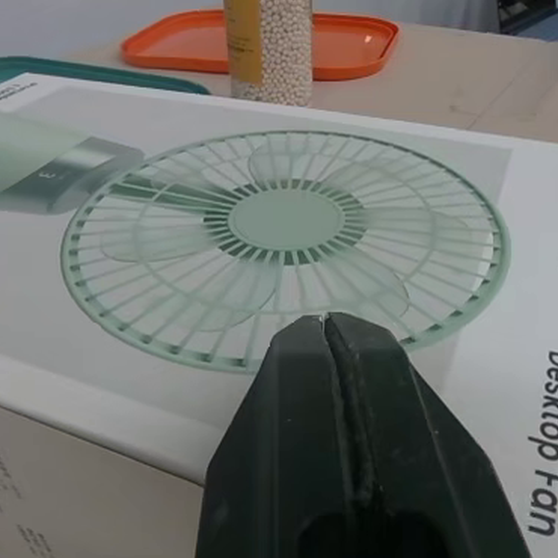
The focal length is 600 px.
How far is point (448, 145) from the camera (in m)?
0.188
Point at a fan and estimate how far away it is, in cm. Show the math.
Location: (225, 239)
Edge pixels: (65, 279), (498, 216)
Size in the image = sqrt((498 - 65)**2 + (279 - 216)**2) = 438 px
Real size ~ 11.0 cm
Depth = focal length * real size / size in the image = 600 * 11.0 / 438 = 15.1 cm
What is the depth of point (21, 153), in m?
0.187
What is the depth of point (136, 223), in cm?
15.2
